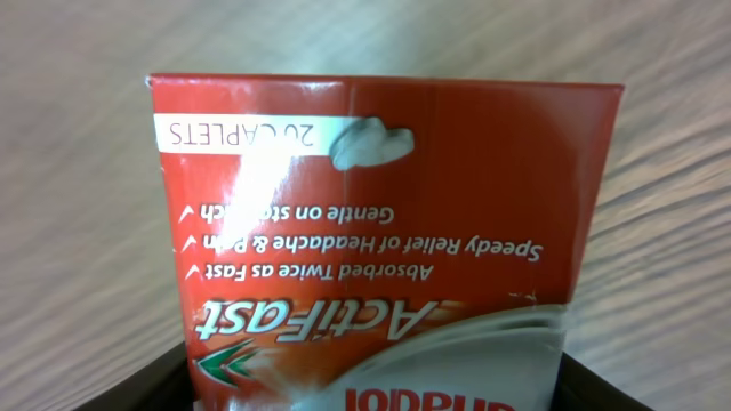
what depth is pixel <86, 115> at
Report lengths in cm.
13.8 cm.
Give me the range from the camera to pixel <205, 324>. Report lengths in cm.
It's 6.5 cm away.
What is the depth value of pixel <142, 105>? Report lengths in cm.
Pixel <142, 105> sits about 13.6 cm away.
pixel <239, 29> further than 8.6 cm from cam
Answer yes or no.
yes
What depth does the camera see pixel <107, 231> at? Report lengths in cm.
Maybe 15.0 cm.
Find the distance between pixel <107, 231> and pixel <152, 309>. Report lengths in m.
The distance is about 0.038 m.
